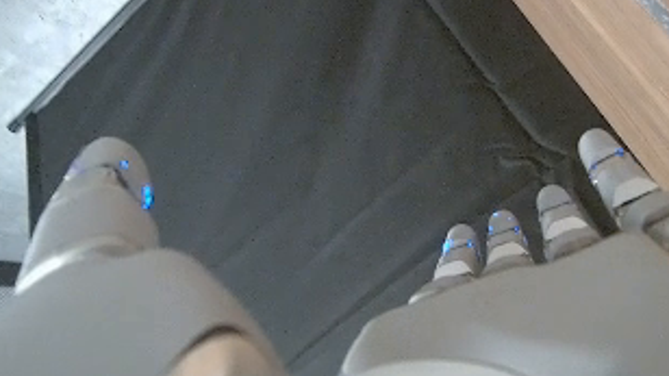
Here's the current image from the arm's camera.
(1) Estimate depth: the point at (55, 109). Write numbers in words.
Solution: forty-three inches
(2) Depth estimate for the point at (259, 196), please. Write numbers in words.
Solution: twenty-eight inches
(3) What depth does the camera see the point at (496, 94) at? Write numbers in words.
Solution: twenty-one inches
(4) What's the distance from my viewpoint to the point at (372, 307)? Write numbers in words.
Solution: twenty-two inches
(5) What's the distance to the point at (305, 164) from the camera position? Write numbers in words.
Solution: twenty-six inches
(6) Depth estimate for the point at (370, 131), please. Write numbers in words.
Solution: twenty-four inches
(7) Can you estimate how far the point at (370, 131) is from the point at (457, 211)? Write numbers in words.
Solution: six inches
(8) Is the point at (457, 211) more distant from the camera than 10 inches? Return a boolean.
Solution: true
